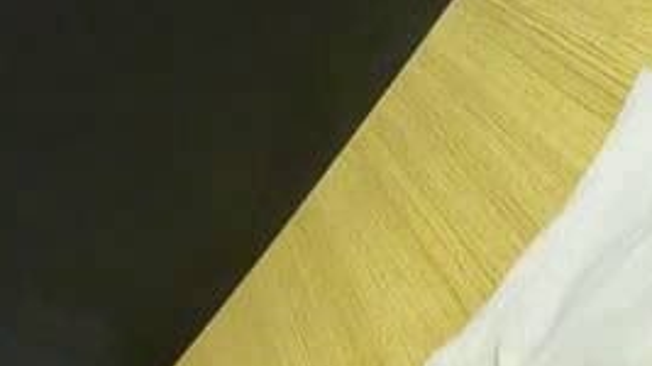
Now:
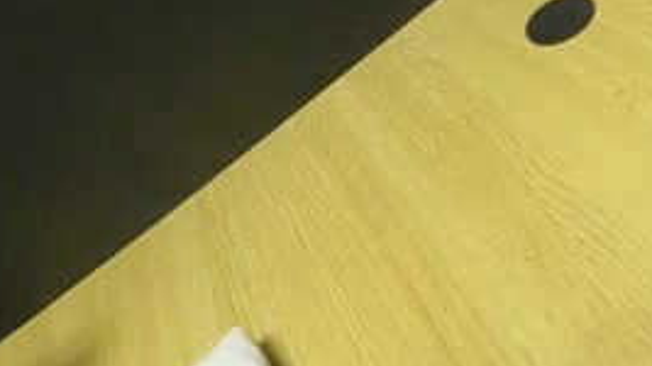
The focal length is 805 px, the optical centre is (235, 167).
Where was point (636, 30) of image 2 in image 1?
out of view
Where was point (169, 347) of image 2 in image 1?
[526, 162]
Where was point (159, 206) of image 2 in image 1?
[425, 21]
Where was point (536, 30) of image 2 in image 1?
out of view
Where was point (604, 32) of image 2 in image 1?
out of view
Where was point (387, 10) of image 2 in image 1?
out of view
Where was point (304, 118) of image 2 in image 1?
out of view
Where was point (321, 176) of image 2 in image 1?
out of view
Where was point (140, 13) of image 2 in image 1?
out of view
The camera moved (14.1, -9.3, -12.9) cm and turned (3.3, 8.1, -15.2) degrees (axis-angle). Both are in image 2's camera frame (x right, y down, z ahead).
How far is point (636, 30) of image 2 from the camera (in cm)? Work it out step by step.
Match in image 1: out of view, so can't triangulate
Depth by eye ≈ 43.2 cm
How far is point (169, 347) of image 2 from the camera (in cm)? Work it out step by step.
Match in image 1: (526, 162)
Lens distortion: too large to triangulate
Depth by eye ≈ 57.4 cm
